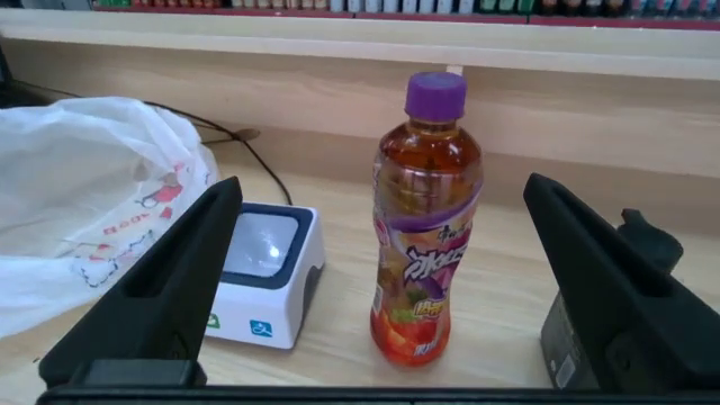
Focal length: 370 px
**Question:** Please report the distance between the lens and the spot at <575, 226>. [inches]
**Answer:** 3.8 in

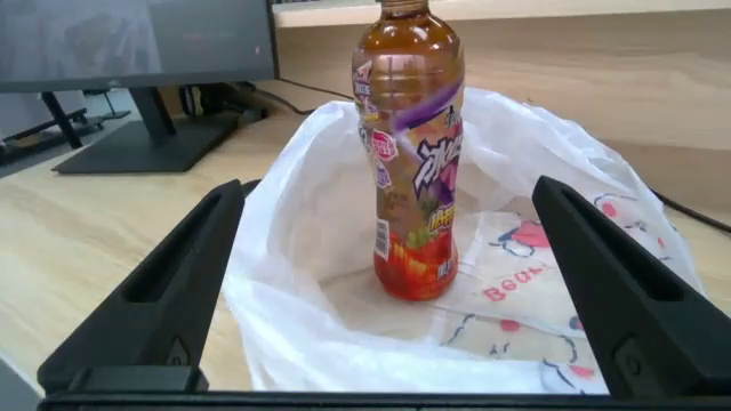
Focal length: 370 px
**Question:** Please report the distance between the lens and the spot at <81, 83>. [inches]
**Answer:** 21.4 in

